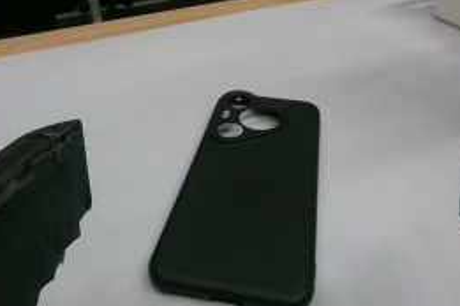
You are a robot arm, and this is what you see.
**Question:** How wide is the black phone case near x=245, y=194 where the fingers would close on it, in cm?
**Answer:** 7 centimetres.

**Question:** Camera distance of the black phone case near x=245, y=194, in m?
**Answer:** 0.21 metres.

